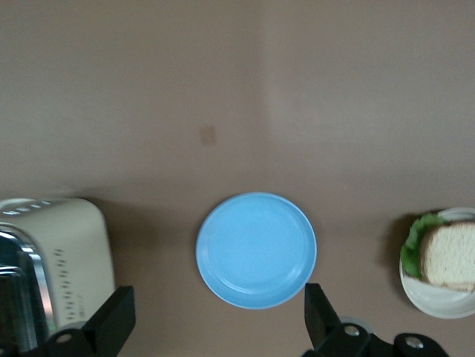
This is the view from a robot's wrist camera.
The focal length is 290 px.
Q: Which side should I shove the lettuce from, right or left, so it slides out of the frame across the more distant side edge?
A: right
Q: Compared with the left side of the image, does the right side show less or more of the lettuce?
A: more
